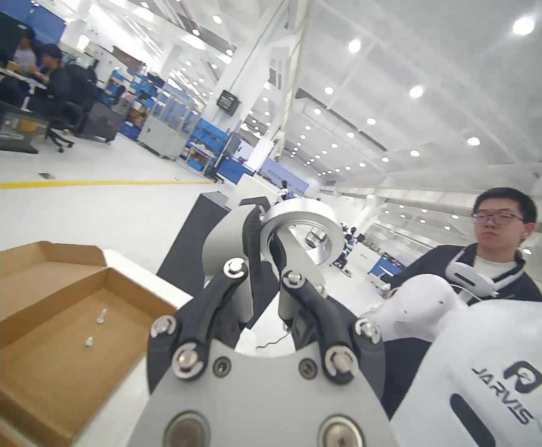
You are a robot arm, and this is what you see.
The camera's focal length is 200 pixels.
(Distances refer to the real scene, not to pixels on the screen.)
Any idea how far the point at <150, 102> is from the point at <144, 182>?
~11.1ft
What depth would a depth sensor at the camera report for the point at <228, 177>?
About 23.1ft.
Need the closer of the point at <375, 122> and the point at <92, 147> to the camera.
The point at <92, 147> is closest.
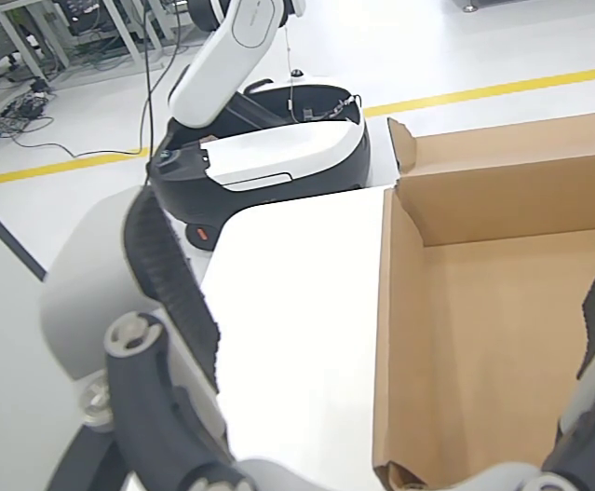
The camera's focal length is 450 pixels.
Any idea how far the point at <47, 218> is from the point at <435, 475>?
~7.6ft
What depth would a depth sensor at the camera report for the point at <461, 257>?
About 1.2ft.
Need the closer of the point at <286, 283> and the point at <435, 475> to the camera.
The point at <435, 475> is closest.
